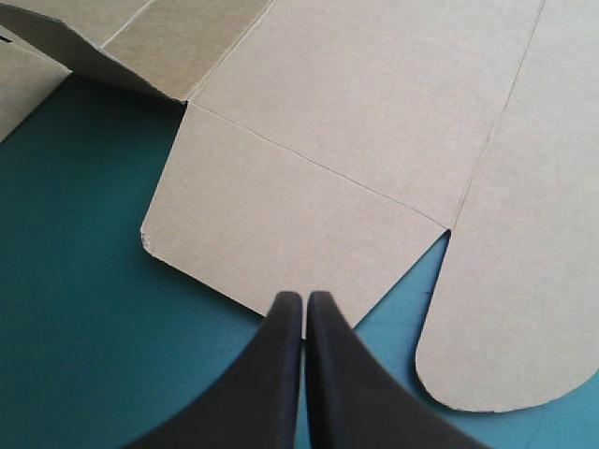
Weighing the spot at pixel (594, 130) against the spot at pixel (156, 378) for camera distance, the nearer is the spot at pixel (156, 378).
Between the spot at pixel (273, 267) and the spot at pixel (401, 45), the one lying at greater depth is the spot at pixel (401, 45).
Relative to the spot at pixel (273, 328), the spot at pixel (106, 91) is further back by 225 millimetres.
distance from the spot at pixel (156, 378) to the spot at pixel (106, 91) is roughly 198 millimetres
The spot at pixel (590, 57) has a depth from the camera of 352 millimetres.
